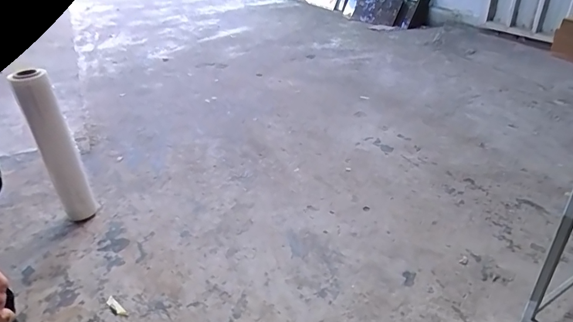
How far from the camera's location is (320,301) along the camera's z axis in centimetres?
105.9

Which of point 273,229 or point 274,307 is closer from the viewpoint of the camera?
point 274,307

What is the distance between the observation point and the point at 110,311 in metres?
1.060

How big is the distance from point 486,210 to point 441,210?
163 mm

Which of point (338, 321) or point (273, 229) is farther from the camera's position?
point (273, 229)

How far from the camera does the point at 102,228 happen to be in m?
1.367

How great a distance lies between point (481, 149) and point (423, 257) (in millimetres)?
755

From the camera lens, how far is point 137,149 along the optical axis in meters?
1.851

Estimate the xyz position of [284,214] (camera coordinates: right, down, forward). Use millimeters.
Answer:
(-8, 190, 1391)

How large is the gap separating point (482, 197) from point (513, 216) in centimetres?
13.4

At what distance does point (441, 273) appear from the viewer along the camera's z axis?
111.2 cm

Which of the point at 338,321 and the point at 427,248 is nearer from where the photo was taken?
the point at 338,321

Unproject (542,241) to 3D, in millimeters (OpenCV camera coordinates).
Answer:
(786, 248, 1174)

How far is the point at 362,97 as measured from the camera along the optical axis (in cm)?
237.7

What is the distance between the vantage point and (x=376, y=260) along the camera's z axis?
115.5cm

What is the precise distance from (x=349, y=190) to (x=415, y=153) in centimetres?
40.5

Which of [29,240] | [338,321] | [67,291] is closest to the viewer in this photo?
[338,321]

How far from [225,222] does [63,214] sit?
0.589 metres

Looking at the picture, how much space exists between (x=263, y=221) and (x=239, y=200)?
0.508 feet

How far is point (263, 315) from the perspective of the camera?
1.024 m

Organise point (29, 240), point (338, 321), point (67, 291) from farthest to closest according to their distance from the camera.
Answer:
point (29, 240)
point (67, 291)
point (338, 321)

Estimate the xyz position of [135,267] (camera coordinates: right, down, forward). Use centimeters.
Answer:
(-46.3, 32.9, 121.8)

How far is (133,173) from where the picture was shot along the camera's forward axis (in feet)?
5.505
